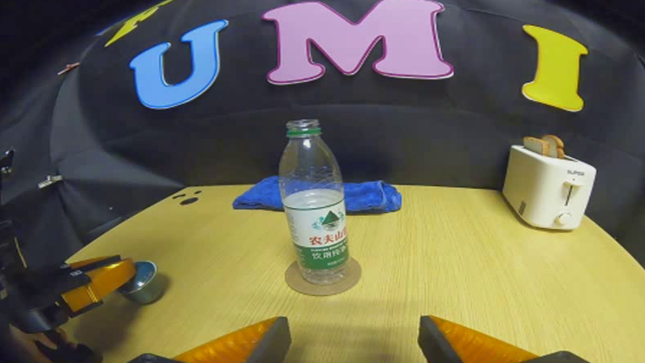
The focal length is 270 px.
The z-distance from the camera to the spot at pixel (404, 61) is 40.9 cm.
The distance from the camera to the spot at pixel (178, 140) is 59.3 cm.
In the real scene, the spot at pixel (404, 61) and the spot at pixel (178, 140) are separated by 55.5 cm, point to point.
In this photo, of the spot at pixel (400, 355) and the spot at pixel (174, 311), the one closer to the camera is the spot at pixel (400, 355).
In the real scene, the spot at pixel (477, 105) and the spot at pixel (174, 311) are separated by 59.3 cm, point to point.
